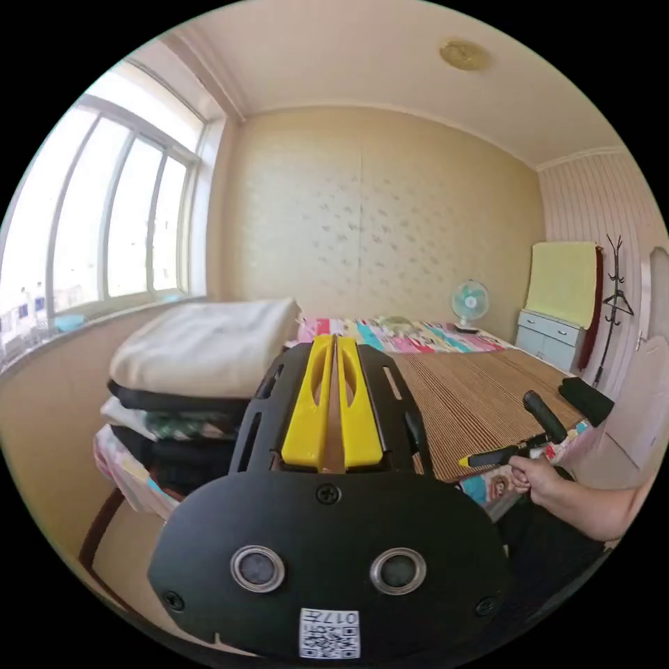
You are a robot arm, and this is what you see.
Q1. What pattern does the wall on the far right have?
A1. The wall on the far right has vertical stripes.

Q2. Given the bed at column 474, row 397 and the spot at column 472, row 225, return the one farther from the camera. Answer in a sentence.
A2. As for the bed at column 474, row 397 and the spot at column 472, row 225, the farther away is the spot at column 472, row 225.

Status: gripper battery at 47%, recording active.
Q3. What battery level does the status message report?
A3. 47%

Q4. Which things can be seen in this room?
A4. In view are a bed, a stack of folded fabrics, a fan, a small cabinet, a coat rack, a window, a ceiling light, a gripper with yellow fingers, and a person's hand holding a tool.

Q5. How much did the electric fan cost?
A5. I can't tell the fan's price from the photo.

